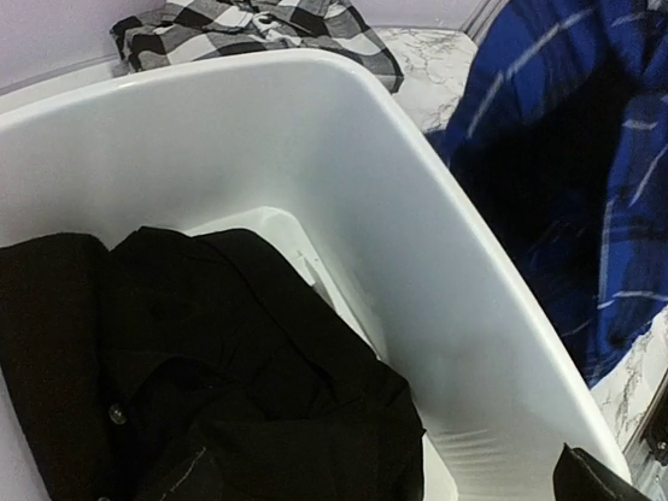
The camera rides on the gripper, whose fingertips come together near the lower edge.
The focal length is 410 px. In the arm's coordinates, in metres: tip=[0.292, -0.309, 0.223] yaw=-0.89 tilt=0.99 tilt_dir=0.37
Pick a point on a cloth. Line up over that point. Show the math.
Cloth: at (283, 11)
Going straight down, the gripper lands at: (309, 474)
Error right in the picture ≈ -0.058 m
Error up in the picture ≈ 0.391 m
Picture right, in the arm's axes = (cos(yaw), sin(yaw)) = (cos(-0.89), sin(-0.89)) = (0.629, -0.777)
Picture up, in the arm's axes = (-sin(yaw), cos(yaw)) = (0.777, 0.629)
Move = error right × picture right + error up × picture up = -0.058 × (0.629, -0.777) + 0.391 × (0.777, 0.629) = (0.267, 0.291) m
New position = tip + move = (0.292, -0.309) + (0.267, 0.291) = (0.559, -0.018) m
Length of the move = √(0.267² + 0.291²) = 0.395 m
Lined up before moving (within 0.02 m)? 0.395 ≥ 0.02, so no
